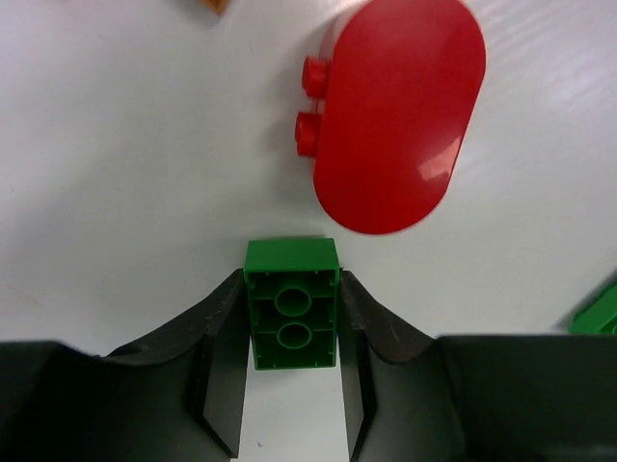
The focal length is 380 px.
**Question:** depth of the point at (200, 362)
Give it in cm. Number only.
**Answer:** 7.4

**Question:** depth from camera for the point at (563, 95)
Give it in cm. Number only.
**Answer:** 12.6

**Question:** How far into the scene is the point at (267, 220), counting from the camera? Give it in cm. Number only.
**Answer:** 13.9

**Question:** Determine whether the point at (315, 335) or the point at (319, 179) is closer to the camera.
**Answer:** point at (319, 179)

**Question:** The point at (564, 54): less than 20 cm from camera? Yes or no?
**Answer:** Yes

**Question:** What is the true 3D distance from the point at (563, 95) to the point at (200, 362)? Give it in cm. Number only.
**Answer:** 13.9

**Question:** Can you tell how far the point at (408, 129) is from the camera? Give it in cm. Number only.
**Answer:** 9.7

